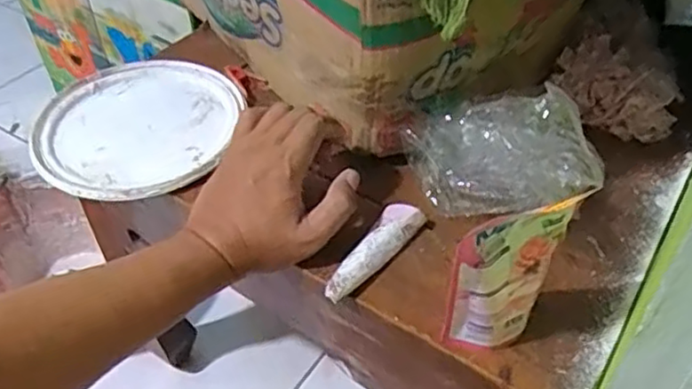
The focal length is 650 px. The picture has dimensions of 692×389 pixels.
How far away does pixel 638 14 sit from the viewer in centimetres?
61.1

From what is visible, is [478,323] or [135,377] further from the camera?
[135,377]

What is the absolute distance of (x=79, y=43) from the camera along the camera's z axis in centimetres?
123.5

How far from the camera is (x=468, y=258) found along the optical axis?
355 millimetres

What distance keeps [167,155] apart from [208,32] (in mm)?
181

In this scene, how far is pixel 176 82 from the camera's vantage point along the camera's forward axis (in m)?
0.622

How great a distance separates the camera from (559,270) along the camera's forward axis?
1.507 feet

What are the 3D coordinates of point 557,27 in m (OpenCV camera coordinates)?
(0.181, -0.143, 0.552)

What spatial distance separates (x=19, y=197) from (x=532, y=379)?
32.17 inches

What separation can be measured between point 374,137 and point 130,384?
0.531 meters

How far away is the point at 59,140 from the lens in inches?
22.95

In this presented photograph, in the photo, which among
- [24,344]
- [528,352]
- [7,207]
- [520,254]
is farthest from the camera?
[7,207]

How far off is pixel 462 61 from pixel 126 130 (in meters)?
0.301

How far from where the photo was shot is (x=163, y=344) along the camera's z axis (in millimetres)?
849

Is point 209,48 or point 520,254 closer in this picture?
point 520,254

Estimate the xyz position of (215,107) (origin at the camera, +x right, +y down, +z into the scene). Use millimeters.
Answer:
(-120, -80, 599)

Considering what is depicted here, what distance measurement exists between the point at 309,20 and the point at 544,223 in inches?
9.82

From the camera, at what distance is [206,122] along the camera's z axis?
58.3cm

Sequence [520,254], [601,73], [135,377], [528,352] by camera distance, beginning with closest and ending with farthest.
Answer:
[520,254], [528,352], [601,73], [135,377]

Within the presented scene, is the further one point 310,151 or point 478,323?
point 310,151

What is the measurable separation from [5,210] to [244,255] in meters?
0.664

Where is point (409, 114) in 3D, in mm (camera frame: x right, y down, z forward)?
(50, -64, 514)

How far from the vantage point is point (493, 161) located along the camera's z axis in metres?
0.419
